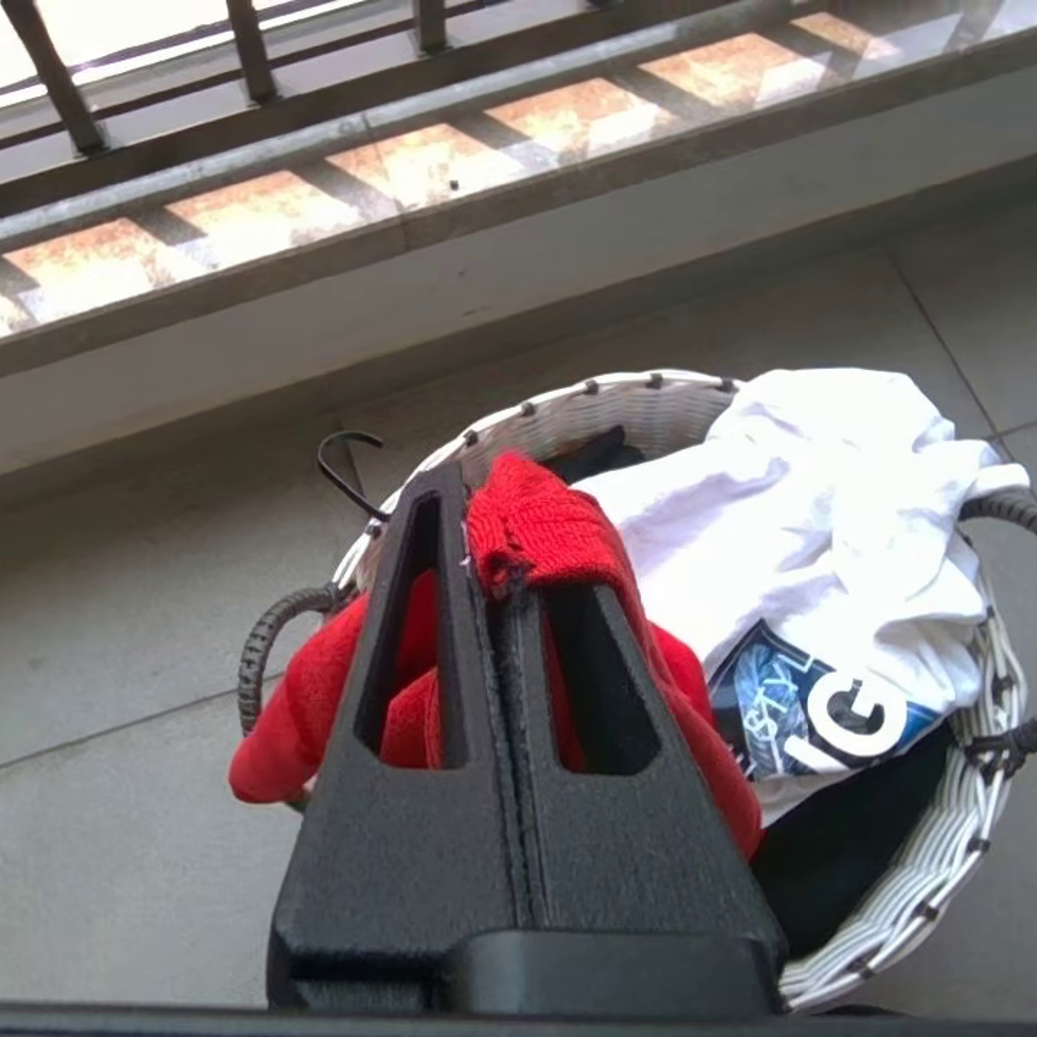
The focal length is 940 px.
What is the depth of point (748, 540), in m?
0.53
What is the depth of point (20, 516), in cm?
96.1
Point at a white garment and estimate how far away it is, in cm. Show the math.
Pixel: (787, 523)
Edge pixels: (746, 382), (937, 722)
Apparent size = √((937 - 746)² + (722 - 382)²) = 390 px
True size ≈ 21.4 cm
Depth = focal length × true size / apparent size = 940 × 21.4 / 390 = 51.6 cm
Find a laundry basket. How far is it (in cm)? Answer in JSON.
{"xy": [664, 405], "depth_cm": 58.7}
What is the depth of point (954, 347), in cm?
95.3
